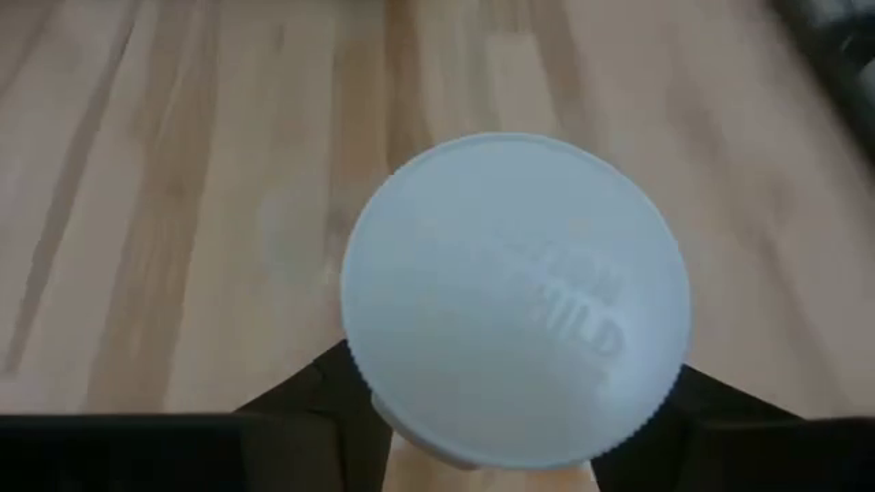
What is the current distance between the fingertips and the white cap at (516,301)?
0.049 m in a straight line.
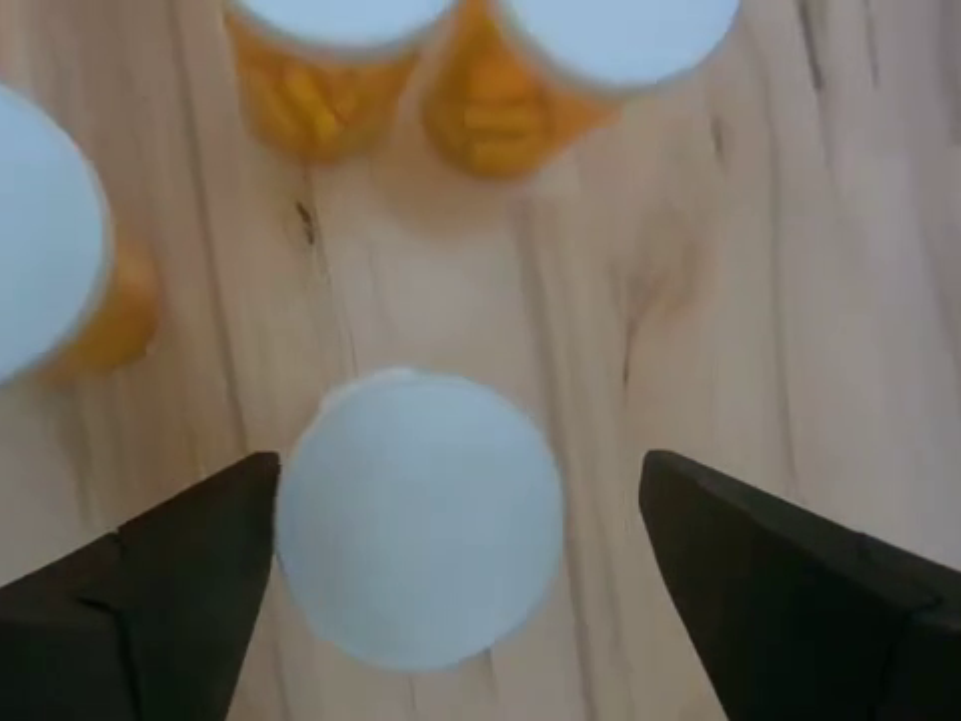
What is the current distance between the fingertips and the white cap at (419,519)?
0.016 m in a straight line.
